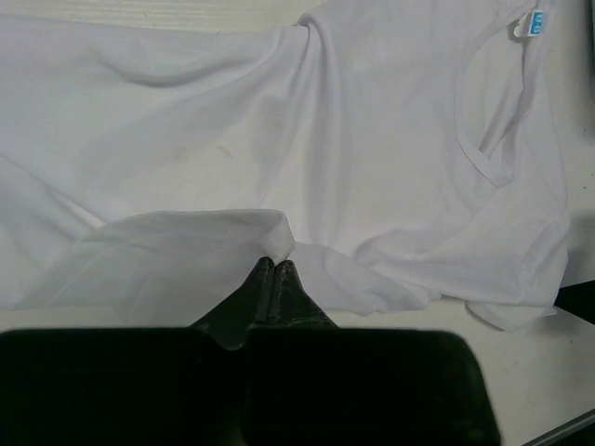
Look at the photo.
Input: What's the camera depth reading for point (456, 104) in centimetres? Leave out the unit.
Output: 36.9
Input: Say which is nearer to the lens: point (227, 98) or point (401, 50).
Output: point (227, 98)
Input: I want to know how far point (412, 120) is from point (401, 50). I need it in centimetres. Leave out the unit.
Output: 6.6
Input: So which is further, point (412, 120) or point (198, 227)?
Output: point (412, 120)
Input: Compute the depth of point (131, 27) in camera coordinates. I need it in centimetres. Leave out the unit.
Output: 25.7
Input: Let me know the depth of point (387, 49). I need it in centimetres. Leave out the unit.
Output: 33.5
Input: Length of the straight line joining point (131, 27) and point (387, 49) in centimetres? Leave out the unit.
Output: 21.8
